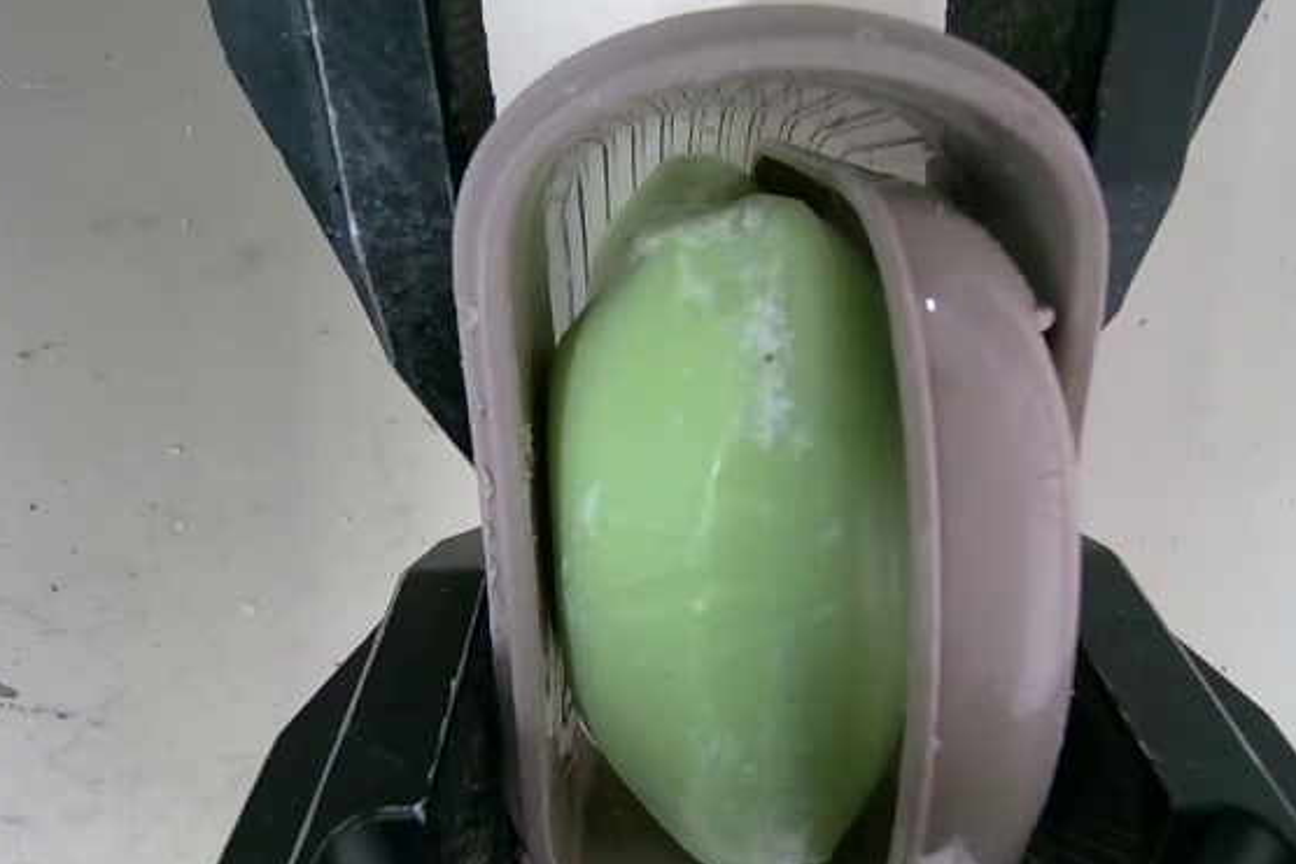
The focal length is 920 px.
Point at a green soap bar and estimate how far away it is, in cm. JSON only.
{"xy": [726, 462], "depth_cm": 5.5}
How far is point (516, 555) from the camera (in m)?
0.061
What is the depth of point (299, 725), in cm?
6.4
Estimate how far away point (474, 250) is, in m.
0.061
